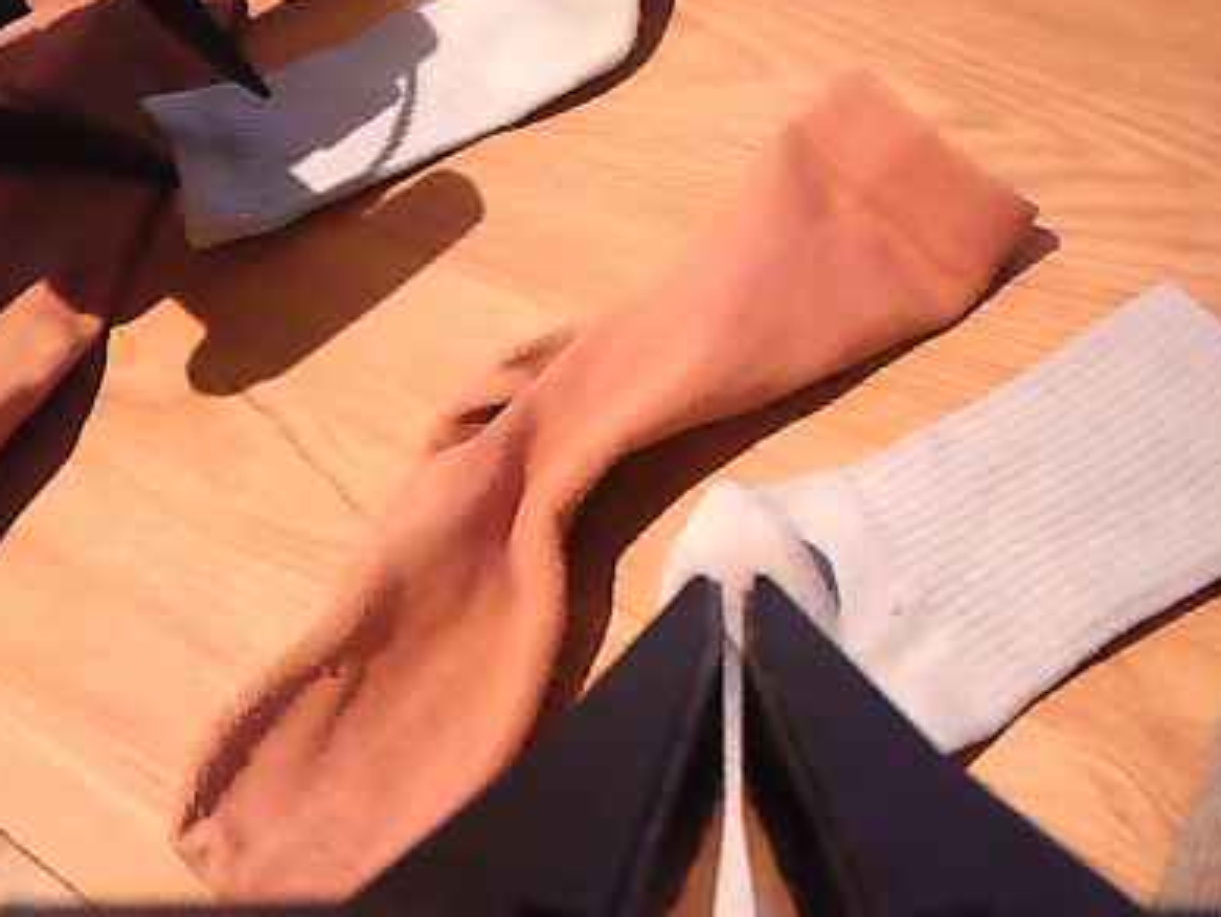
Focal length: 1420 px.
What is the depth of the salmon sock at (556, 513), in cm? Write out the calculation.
True span ≈ 24.1 cm
Endpoints: (195, 871), (937, 138)
Span in pixels = √((937 − 195)² + (871 − 138)²) = 1043 px
Distance = focal length × true span ÷ span in pixels = 1420 × 24.1 ÷ 1043 = 32.8 cm
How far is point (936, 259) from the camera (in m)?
0.360
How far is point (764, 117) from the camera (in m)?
0.420
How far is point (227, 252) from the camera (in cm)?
41.8
